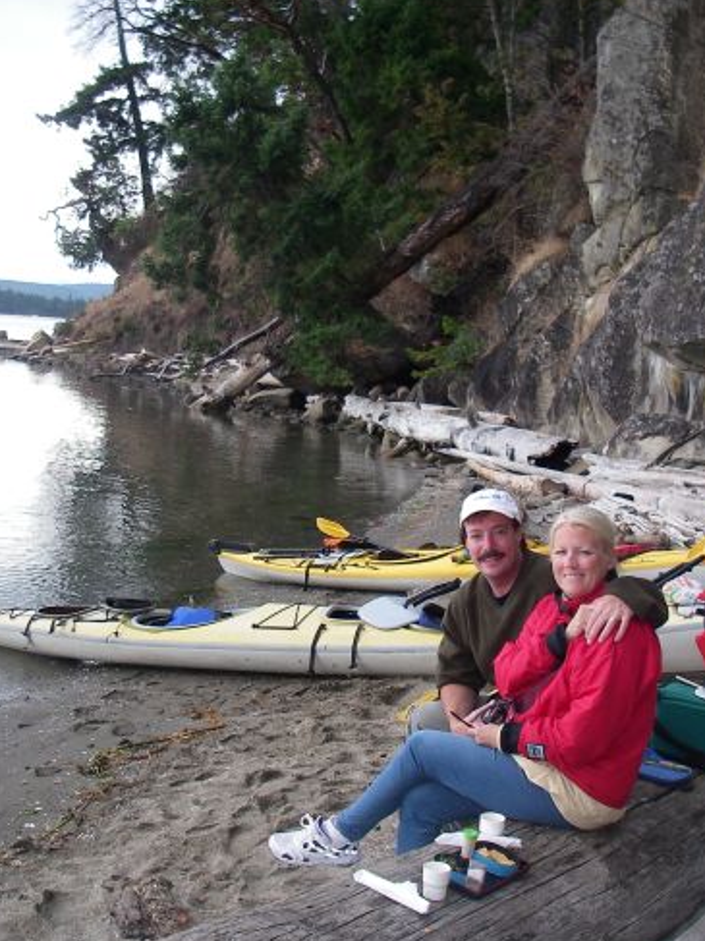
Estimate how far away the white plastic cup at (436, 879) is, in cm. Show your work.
Endpoints: (436, 860), (436, 903)
True size ≈ 12.8 cm
Size in the image = 903 - 860 = 43 px
Focal length ≈ 1010 px
Depth = focal length · true size / size in the image = 1010 · 12.8 / 43 = 300.7 cm
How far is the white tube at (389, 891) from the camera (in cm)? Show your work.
Endpoints: (355, 871), (431, 907)
True size ≈ 24.9 cm
Size in the image = √((431 - 355)² + (907 - 871)²) = 84 px
Depth = focal length · true size / size in the image = 1010 · 24.9 / 84 = 299.4 cm
